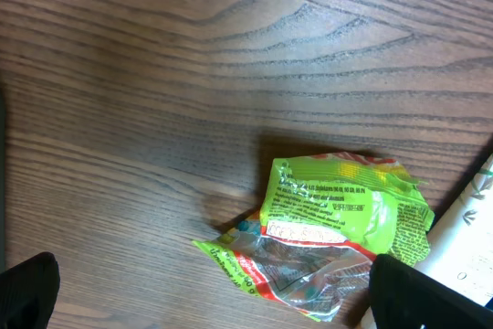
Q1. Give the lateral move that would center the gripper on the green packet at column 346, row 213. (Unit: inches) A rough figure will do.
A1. Roughly 3 inches to the right for the green packet at column 346, row 213.

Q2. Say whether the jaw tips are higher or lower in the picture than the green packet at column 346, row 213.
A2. In the picture, the jaw tips appear lower than the green packet at column 346, row 213.

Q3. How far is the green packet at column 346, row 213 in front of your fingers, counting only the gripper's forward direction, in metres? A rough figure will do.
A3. 0.06 metres in the pointing direction.

